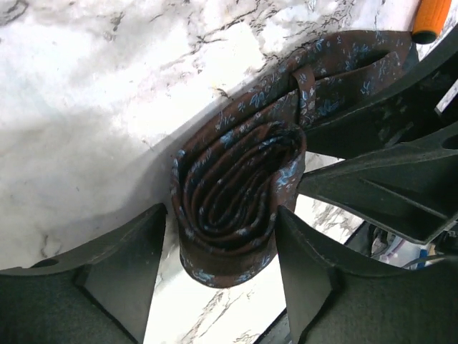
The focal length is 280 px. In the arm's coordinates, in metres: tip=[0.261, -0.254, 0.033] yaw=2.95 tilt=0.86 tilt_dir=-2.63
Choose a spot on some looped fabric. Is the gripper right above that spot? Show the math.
Looped fabric: at (239, 168)
Going straight down, the gripper lands at: (218, 211)
Gap right in the picture ≈ 0.017 m
Gap up in the picture ≈ 0.019 m
Picture right, in the arm's axes = (cos(yaw), sin(yaw)) = (cos(2.95), sin(2.95)) = (-0.982, 0.190)
Picture up, in the arm's axes = (-sin(yaw), cos(yaw)) = (-0.190, -0.982)
Move = gap right * picture right + gap up * picture up = 0.017 * (-0.982, 0.190) + 0.019 * (-0.190, -0.982) = (-0.020, -0.015) m
Target = tip + move = (0.261, -0.254) + (-0.020, -0.015) = (0.241, -0.269) m
Length of the move = sqrt((-0.020)^2 + (-0.015)^2) = 0.025 m
Lined up (within 0.02 m)? 0.025 >= 0.02, so no
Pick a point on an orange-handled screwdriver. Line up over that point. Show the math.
Orange-handled screwdriver: at (433, 11)
Going straight down, the gripper lands at: (218, 211)
Gap right in the picture ≈ 0.283 m
Gap up in the picture ≈ 0.125 m
Picture right, in the arm's axes = (cos(yaw), sin(yaw)) = (cos(2.95), sin(2.95)) = (-0.982, 0.190)
Picture up, in the arm's axes = (-sin(yaw), cos(yaw)) = (-0.190, -0.982)
Move = gap right * picture right + gap up * picture up = 0.283 * (-0.982, 0.190) + 0.125 * (-0.190, -0.982) = (-0.302, -0.069) m
Target = tip + move = (0.261, -0.254) + (-0.302, -0.069) = (-0.041, -0.323) m
Length of the move = sqrt((-0.302)^2 + (-0.069)^2) = 0.310 m
Already lined up (within 0.02 m)? 0.310 >= 0.02, so no
